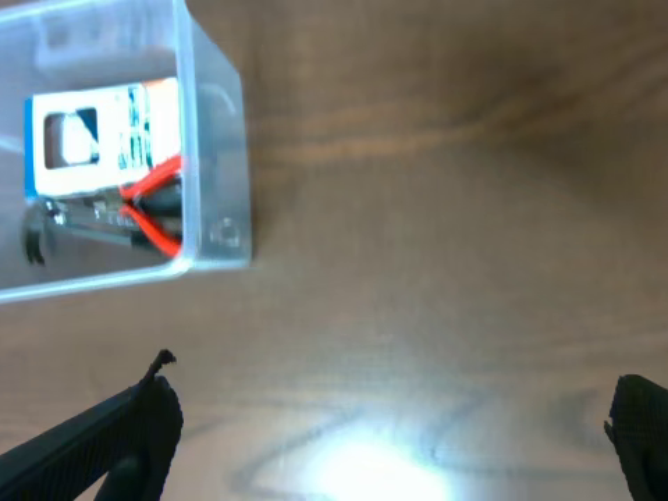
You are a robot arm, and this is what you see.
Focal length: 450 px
To center the container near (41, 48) on the tool axis, the gripper moves 25.1 cm to the left and 6.9 cm up.
